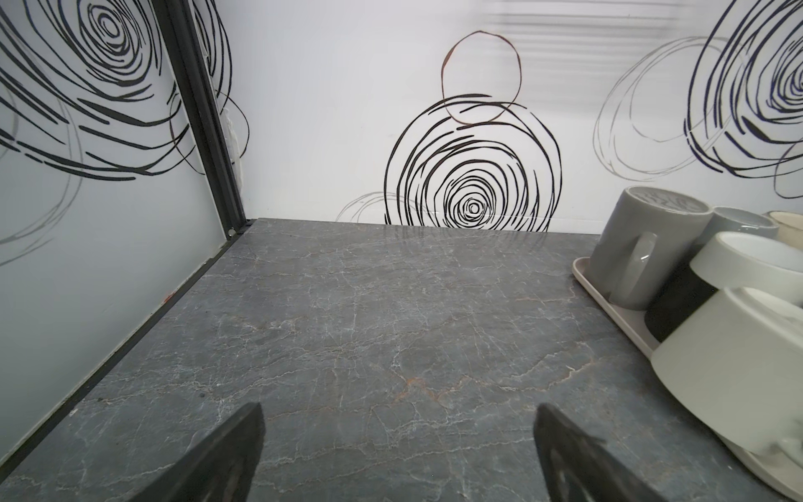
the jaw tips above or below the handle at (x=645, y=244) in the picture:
Below.
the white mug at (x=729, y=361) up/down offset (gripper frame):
6.4 centimeters down.
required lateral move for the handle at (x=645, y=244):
Right.
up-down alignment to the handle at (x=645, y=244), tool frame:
3.2 centimeters down.
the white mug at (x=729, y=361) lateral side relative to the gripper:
Right.
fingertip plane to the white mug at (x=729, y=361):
8.2 centimeters.
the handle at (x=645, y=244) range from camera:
28.6 centimeters.
